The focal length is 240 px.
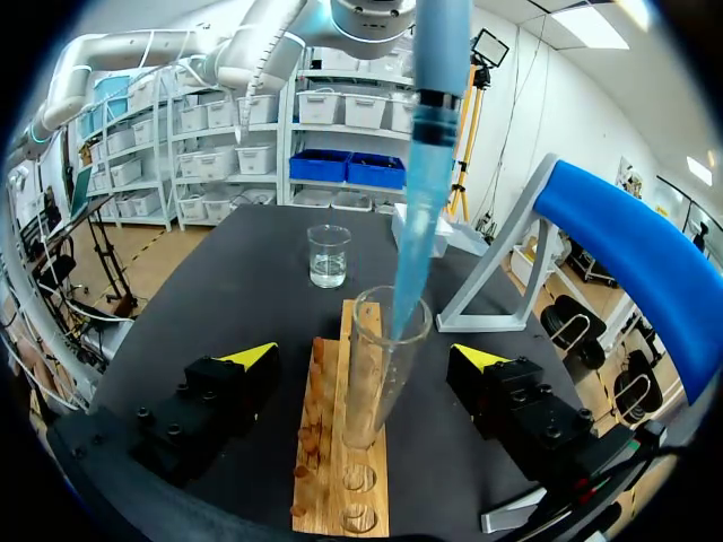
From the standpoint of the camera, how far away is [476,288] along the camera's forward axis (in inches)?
11.04

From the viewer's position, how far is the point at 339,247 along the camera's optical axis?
0.338 m

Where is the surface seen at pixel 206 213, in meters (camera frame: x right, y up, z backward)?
(-1.463, 0.457, -1.790)

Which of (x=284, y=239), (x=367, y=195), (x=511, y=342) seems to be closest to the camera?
(x=511, y=342)

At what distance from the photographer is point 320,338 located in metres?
0.273

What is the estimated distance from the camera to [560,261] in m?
2.163

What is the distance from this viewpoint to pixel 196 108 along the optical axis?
1.282 m

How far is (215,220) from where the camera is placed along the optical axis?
180.9 cm

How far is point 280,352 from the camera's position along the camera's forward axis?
26.5cm

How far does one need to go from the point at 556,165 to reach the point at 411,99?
4.729 feet

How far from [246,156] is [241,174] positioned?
17.1 cm

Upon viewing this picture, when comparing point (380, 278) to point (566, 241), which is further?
point (566, 241)

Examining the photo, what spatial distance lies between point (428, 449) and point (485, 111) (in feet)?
8.318

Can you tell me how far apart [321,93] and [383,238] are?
1.317m

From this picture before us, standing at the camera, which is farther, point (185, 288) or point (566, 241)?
point (566, 241)

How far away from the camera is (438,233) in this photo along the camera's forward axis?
462 millimetres

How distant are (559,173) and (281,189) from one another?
1.834m

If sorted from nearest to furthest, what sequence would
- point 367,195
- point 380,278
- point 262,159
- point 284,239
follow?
1. point 380,278
2. point 284,239
3. point 262,159
4. point 367,195

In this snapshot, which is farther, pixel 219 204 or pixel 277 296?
pixel 219 204

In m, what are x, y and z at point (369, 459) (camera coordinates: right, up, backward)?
(0.003, -0.172, -0.158)

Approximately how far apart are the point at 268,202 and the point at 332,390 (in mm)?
1834

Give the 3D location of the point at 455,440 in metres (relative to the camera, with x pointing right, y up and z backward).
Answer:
(0.095, -0.188, -0.188)

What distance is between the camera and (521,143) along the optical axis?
1.906 metres
